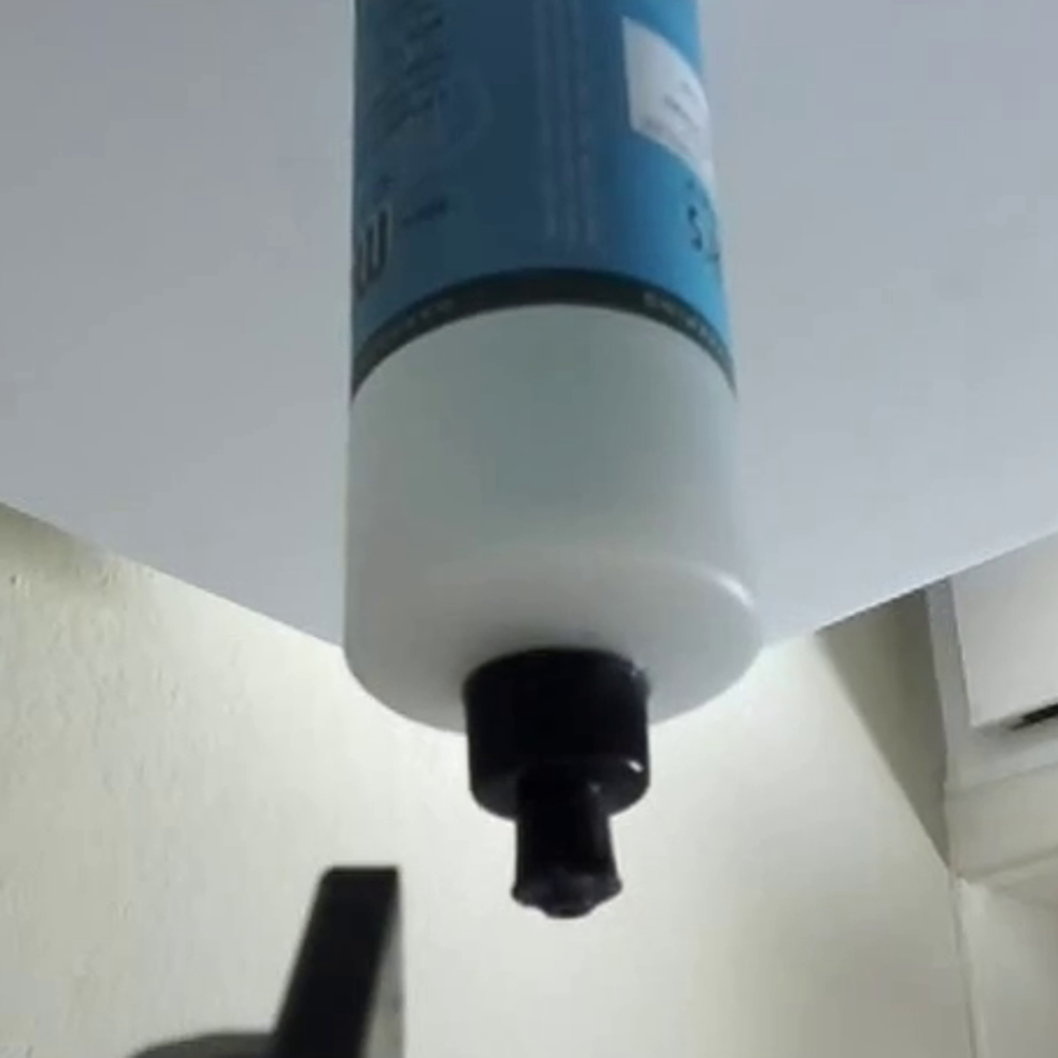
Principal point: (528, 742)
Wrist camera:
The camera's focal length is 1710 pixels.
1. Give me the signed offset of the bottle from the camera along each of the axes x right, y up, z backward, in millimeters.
(2, 31, -234)
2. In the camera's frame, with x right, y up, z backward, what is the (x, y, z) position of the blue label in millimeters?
(1, 86, -257)
